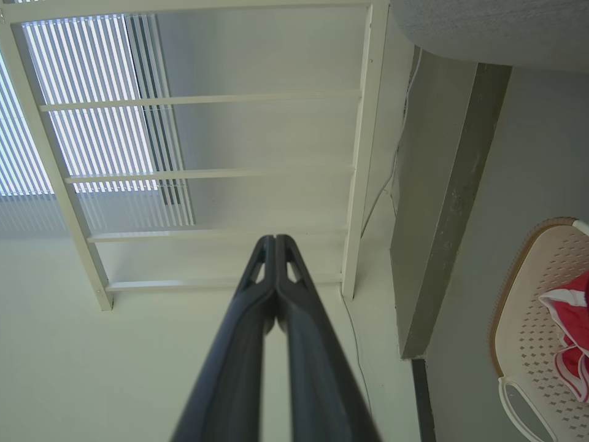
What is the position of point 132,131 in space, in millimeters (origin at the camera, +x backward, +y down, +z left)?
(-859, -272, 486)

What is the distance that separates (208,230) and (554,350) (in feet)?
3.152

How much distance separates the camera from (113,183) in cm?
97.6

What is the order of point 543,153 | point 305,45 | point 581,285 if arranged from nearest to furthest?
point 581,285 → point 543,153 → point 305,45

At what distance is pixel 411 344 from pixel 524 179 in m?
0.631

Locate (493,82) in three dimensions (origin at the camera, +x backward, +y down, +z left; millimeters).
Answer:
(-638, -284, -408)

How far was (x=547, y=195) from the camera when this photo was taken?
1.851 feet

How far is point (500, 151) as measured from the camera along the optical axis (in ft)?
2.201

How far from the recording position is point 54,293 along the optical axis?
1.078 m

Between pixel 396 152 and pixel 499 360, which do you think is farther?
pixel 396 152

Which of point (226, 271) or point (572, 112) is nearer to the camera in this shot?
point (572, 112)

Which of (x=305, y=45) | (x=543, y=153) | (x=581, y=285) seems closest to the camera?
(x=581, y=285)

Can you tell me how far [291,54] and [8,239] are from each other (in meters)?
1.349

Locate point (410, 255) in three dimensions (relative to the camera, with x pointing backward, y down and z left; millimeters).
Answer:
(-965, 107, -361)

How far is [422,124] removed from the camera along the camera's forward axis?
860mm

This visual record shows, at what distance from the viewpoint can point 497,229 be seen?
69.3 centimetres

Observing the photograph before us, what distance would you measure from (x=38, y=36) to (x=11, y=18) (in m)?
0.078

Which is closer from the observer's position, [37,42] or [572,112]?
[572,112]

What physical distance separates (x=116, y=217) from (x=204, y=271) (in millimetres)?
393

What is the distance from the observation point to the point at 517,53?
0.250 metres

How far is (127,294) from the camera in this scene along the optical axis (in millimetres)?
1091

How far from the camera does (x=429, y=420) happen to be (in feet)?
3.260

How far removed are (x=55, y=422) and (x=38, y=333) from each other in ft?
1.051
